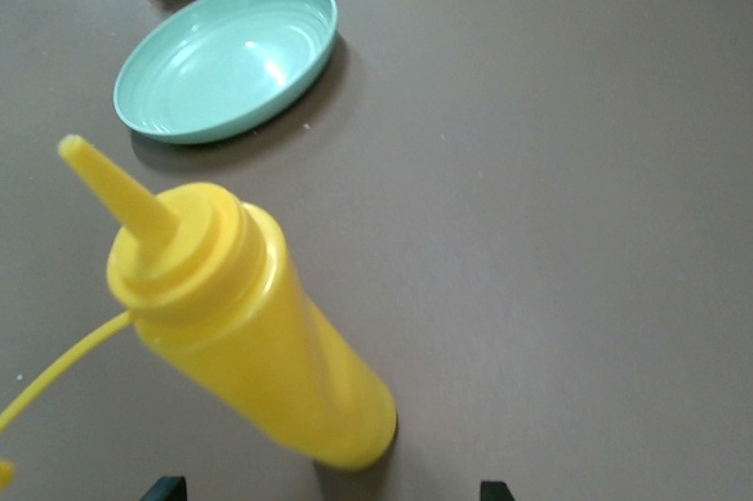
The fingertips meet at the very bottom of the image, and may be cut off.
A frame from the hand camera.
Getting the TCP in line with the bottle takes 26 mm left and 73 mm up.
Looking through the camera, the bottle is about 108 mm away.
